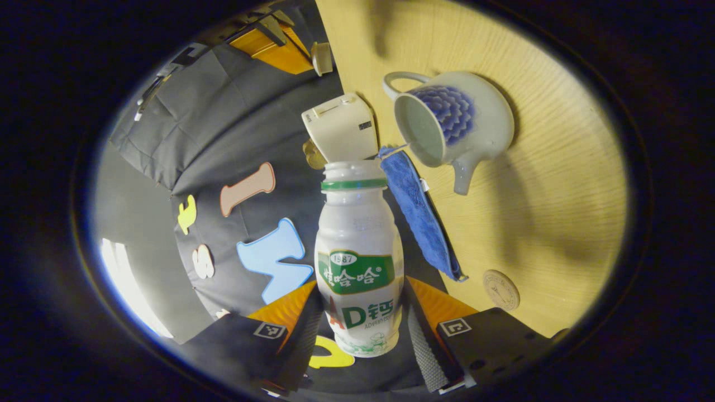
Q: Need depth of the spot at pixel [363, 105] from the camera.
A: About 14.7 in.
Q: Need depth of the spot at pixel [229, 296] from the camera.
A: About 22.1 in.
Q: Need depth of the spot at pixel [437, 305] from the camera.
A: About 3.2 in.
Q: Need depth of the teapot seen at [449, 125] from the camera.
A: About 3.3 in.
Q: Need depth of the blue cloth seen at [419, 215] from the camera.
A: About 14.2 in.
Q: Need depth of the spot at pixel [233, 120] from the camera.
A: About 25.4 in.
